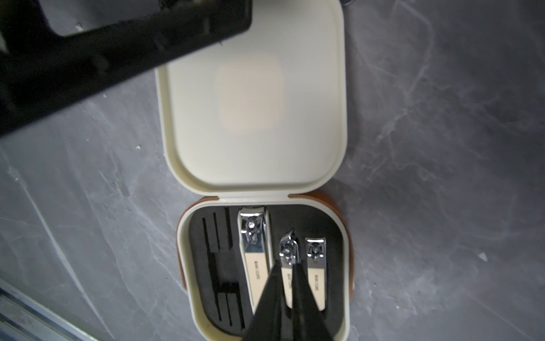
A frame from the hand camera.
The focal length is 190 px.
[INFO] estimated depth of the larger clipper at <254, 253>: 0.119 m
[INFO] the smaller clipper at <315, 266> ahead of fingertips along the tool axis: 0.015 m
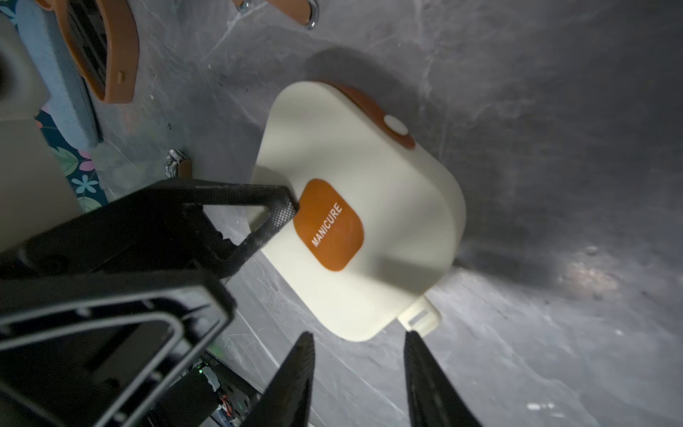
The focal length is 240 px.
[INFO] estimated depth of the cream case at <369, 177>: 0.102 m
